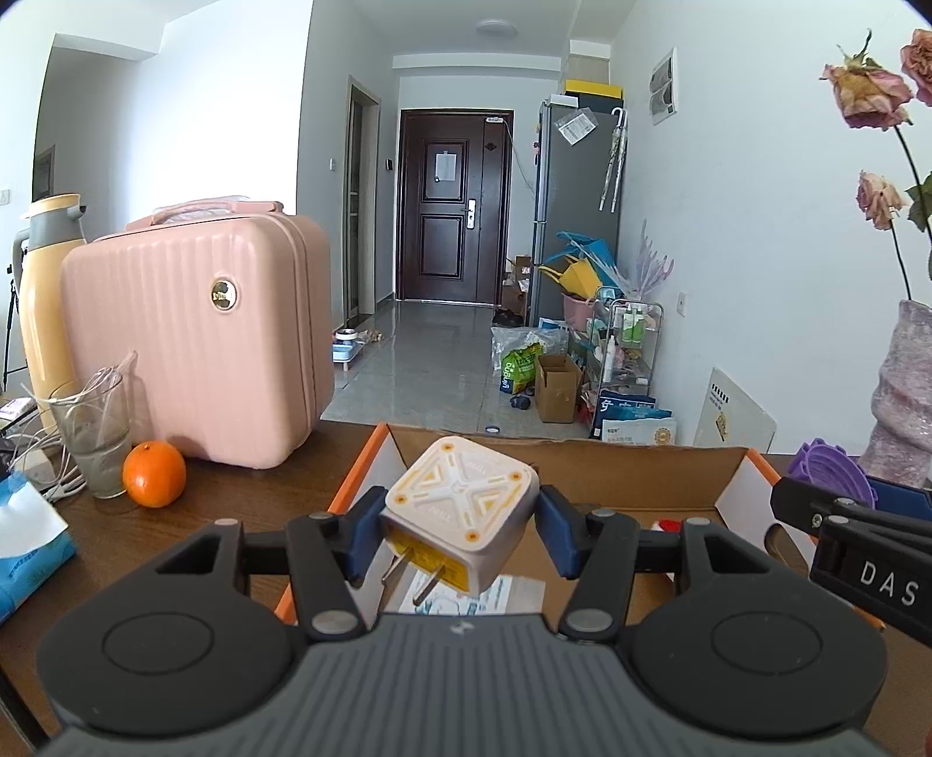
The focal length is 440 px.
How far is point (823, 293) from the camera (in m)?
0.719
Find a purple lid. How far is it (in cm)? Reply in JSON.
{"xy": [820, 463], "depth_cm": 14.6}
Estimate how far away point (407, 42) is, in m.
3.120
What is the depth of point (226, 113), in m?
2.085
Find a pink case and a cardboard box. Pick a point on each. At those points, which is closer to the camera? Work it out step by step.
Pink case: at (237, 385), depth ≈ 34.1 cm
Cardboard box: at (558, 374), depth ≈ 211.1 cm
Compare the depths: 34.1 < 211.1
Answer: pink case
